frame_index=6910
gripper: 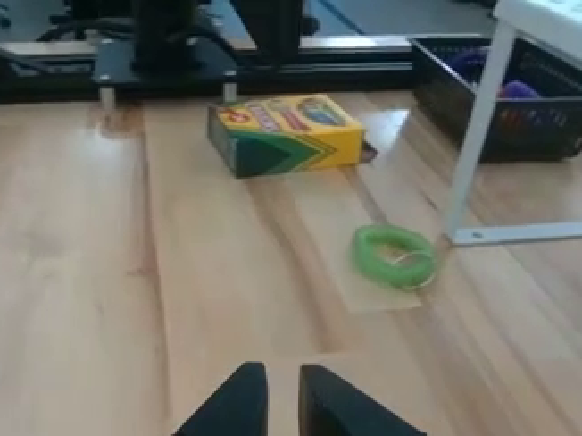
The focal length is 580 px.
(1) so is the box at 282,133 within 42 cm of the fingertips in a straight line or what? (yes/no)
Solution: Yes.
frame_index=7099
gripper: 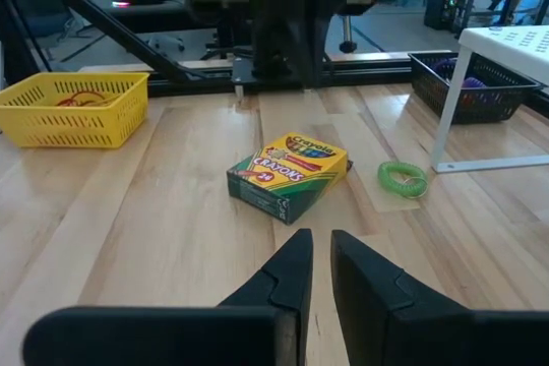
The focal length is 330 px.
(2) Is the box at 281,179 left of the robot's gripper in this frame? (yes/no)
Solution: Yes.
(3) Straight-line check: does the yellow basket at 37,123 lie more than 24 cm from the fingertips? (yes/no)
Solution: Yes.
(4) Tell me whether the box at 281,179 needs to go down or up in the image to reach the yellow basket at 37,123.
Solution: Up.
